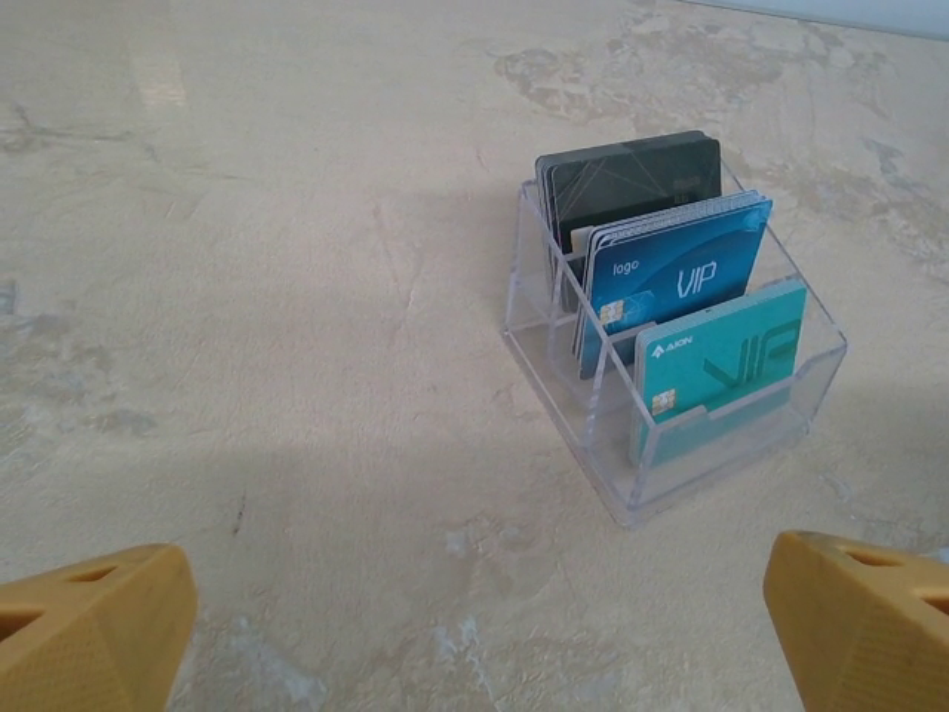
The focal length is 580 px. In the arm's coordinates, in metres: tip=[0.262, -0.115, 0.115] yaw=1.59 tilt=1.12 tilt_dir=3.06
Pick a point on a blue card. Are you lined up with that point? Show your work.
Blue card: pixel (663, 266)
Spot straight below the gripper: (403, 666)
Offset right in the picture ≈ 0.079 m
Offset up in the picture ≈ 0.127 m
Picture right, in the arm's axes = (cos(yaw), sin(yaw)) = (cos(1.59), sin(1.59)) = (-0.019, 1.000)
Picture up, in the arm's axes = (-sin(yaw), cos(yaw)) = (-1.000, -0.019)
Move = offset right * picture right + offset up * picture up = 0.079 * (-0.019, 1.000) + 0.127 * (-1.000, -0.019) = (-0.129, 0.077) m
Target = tip + move = (0.262, -0.115) + (-0.129, 0.077) = (0.133, -0.038) m
Distance to move = sqrt((-0.129)^2 + 0.077^2) = 0.150 m
Lined up (within 0.02 m)? 0.150 >= 0.02, so no
